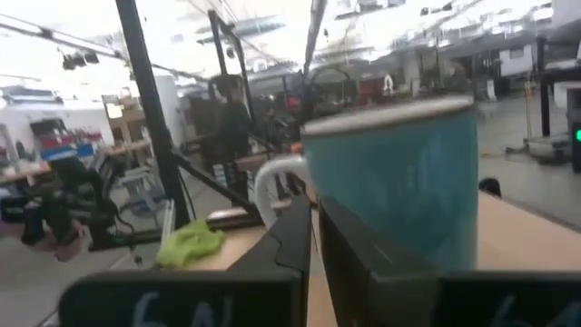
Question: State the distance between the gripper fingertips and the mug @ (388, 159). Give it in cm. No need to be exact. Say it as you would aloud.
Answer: Six centimetres

